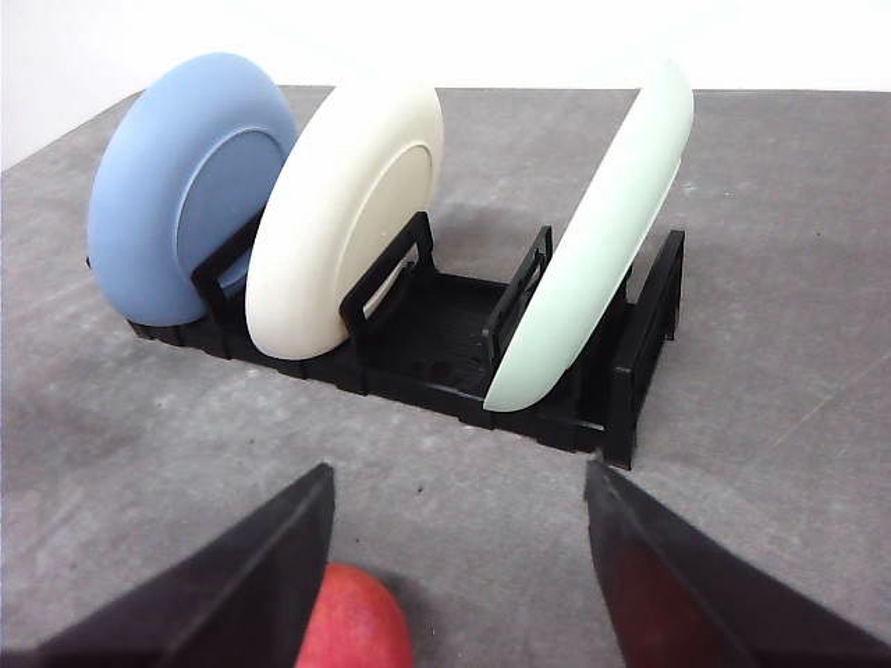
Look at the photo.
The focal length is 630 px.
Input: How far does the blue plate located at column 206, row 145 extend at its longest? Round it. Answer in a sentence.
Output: From one end to the other, the blue plate located at column 206, row 145 is roughly 19 centimeters.
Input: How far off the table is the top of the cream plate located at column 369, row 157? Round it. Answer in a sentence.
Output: Measured up from the table, the highest point of the cream plate located at column 369, row 157 is at 18 centimeters.
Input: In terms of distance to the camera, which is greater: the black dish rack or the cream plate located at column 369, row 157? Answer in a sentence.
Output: As for the black dish rack and the cream plate located at column 369, row 157, the farther away is the black dish rack.
